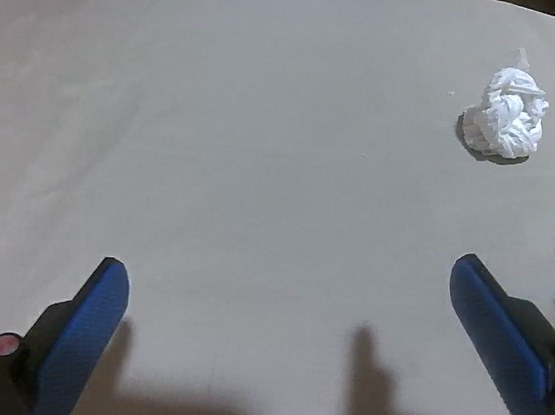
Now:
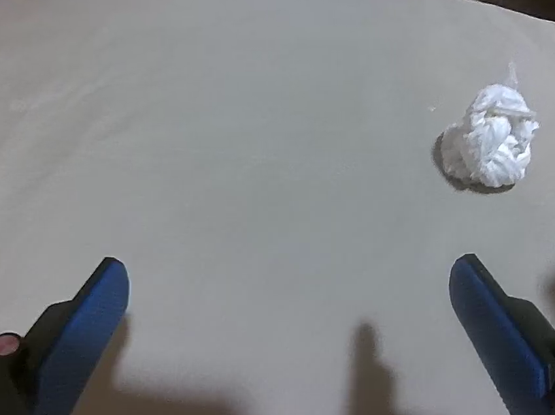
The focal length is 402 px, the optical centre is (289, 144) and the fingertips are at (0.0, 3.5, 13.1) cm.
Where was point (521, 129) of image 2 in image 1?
[532, 106]
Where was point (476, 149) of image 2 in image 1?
[494, 123]
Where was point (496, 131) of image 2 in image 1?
[510, 107]
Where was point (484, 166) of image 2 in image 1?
[501, 138]
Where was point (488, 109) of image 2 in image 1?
[503, 88]
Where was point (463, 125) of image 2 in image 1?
[481, 103]
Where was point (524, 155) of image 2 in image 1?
[536, 130]
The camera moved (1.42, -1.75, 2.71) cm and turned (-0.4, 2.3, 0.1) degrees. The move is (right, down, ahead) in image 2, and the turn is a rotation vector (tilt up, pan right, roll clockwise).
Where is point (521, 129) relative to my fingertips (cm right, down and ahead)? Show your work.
Same point in image 1: (532, 106)
Lens distortion: too large to triangulate
Depth ≈ 19.9 cm
Right of the camera ≈ 13.1 cm
Down from the camera ≈ -0.8 cm
From the fingertips = (right, down, depth) − fingertips = (13.1, -0.8, 19.9) − (0.0, 3.5, 13.1) = (13.1, -4.3, 6.8) cm
Between the fingers? no
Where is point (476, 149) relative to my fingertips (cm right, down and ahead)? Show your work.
Same point in image 1: (494, 123)
Lens distortion: too large to triangulate
Depth ≈ 19.9 cm
Right of the camera ≈ 10.1 cm
Down from the camera ≈ 0.3 cm
From the fingertips = (right, down, depth) − fingertips = (10.1, 0.3, 19.9) − (0.0, 3.5, 13.1) = (10.1, -3.2, 6.8) cm
Between the fingers? no
